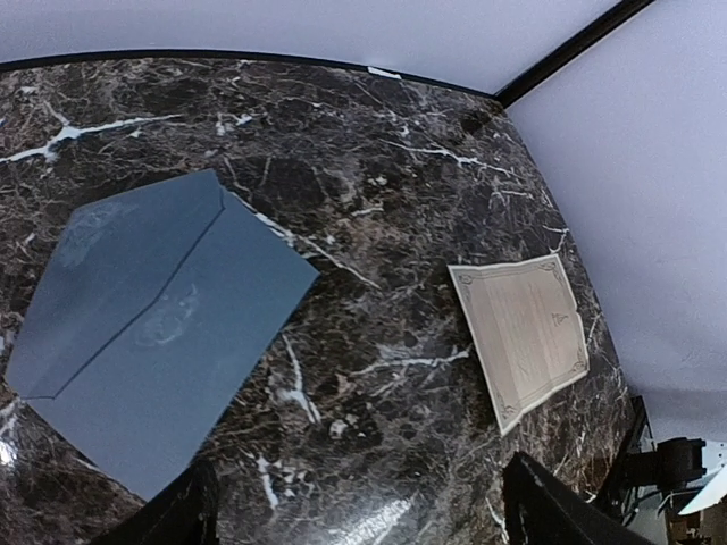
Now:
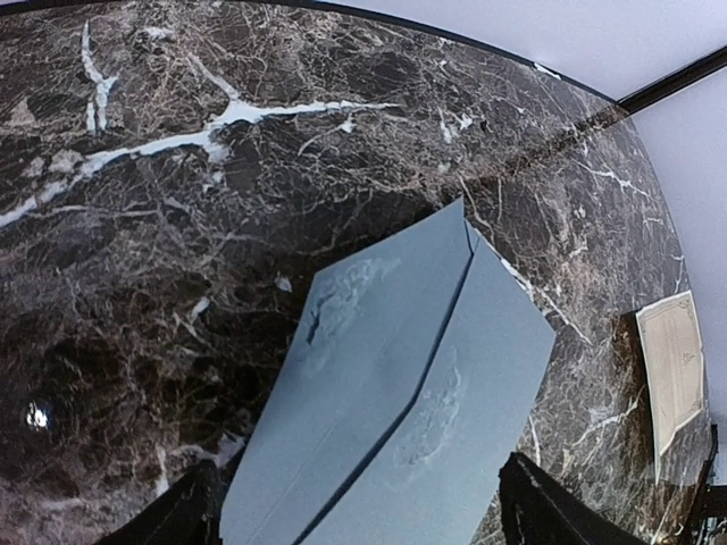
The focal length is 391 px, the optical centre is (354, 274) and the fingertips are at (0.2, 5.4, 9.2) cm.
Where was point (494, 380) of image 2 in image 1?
[236, 297]
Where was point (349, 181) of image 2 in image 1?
[129, 166]
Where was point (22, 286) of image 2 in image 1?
out of view
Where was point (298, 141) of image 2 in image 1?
[99, 146]
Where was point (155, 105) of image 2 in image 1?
[21, 133]
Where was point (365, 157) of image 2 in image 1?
[144, 151]
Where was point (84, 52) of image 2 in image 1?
out of view
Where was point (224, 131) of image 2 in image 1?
[56, 144]
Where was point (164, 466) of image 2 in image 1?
out of view
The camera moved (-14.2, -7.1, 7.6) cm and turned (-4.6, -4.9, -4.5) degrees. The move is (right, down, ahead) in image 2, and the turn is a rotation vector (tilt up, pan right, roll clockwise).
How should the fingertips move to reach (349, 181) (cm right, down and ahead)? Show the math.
Same point in image 1: (129, 166)
Lens distortion: too large to triangulate
Depth by eye ≈ 19.2 cm
Right of the camera = (x - centre x) * depth / focal length = (349 - 354) * 19.2 / 391 = -0.2 cm
Down from the camera = (y - centre y) * depth / focal length = (181 - 274) * 19.2 / 391 = -4.6 cm
From the fingertips = (right, down, depth) - fingertips = (-0.2, -4.6, 19.2) - (0.2, 5.4, 9.2) = (-0.4, -10.0, 10.0) cm
Between the fingers? no
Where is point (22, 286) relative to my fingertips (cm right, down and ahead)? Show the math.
Same point in image 1: out of view, so can't triangulate
Depth by eye ≈ 10.7 cm
Right of the camera ≈ -12.2 cm
Down from the camera ≈ 0.5 cm
From the fingertips = (right, down, depth) - fingertips = (-12.2, 0.5, 10.7) - (0.2, 5.4, 9.2) = (-12.4, -4.9, 1.5) cm
Between the fingers? no
